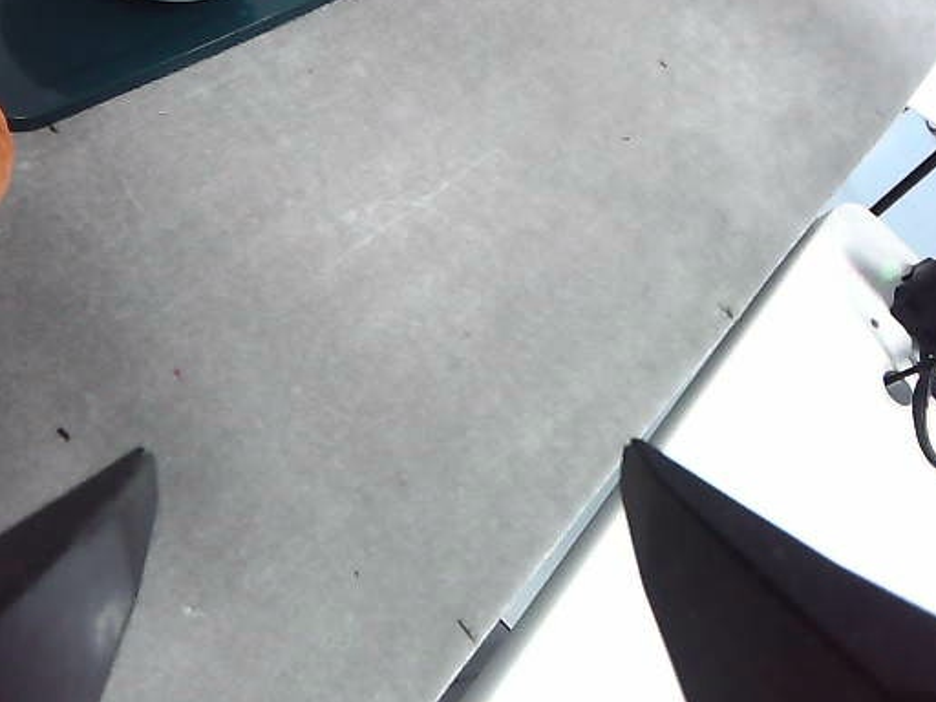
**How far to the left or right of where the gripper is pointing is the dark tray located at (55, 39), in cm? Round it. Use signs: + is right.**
-14

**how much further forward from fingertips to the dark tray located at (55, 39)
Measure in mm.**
247

